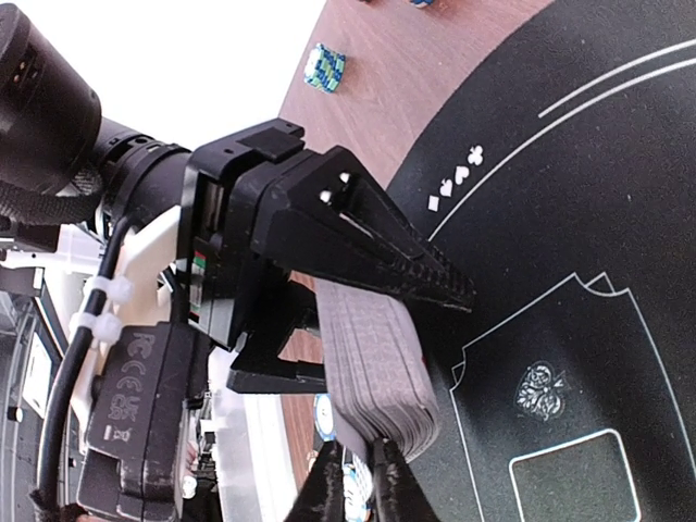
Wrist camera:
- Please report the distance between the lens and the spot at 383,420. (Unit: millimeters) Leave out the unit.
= 86
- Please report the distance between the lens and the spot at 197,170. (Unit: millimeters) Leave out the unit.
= 100
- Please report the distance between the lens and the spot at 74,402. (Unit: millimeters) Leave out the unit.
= 62
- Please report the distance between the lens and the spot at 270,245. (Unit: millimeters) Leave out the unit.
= 103
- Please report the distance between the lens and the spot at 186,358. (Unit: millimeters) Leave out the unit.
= 82
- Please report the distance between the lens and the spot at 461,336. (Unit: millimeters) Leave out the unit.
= 147
